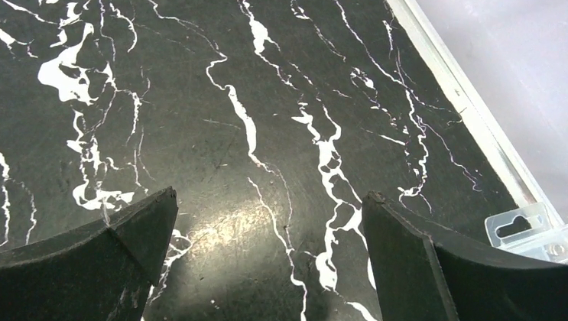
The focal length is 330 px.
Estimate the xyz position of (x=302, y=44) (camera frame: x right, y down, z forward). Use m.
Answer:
(0.013, -0.083, 0.236)

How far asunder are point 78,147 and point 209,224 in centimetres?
8.6

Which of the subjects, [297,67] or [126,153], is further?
[297,67]

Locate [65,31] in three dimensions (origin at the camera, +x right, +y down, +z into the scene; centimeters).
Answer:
(-13.8, -8.1, 20.7)

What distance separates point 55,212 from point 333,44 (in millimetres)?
205

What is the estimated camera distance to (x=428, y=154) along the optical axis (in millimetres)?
226

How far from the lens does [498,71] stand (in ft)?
0.862

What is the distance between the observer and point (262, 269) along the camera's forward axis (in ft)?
0.599

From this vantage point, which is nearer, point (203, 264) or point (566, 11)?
point (203, 264)

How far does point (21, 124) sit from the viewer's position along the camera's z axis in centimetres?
18.5

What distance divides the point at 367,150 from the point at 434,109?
0.066m

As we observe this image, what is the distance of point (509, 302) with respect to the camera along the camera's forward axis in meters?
0.055

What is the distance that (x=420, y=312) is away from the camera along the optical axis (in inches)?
3.52

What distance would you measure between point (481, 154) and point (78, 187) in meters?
0.260

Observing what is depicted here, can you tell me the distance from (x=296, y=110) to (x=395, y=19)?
0.396 ft

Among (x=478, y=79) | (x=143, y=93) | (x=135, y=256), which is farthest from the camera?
(x=478, y=79)

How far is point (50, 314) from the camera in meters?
0.068

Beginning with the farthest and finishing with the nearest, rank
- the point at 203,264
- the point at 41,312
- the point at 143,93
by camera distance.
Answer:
1. the point at 143,93
2. the point at 203,264
3. the point at 41,312

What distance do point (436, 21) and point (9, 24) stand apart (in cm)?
31.1

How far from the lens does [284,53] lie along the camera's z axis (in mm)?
231

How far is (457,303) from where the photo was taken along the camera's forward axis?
2.76 inches

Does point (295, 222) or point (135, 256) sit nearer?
point (135, 256)

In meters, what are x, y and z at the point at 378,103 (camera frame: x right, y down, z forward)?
(0.066, -0.040, 0.231)
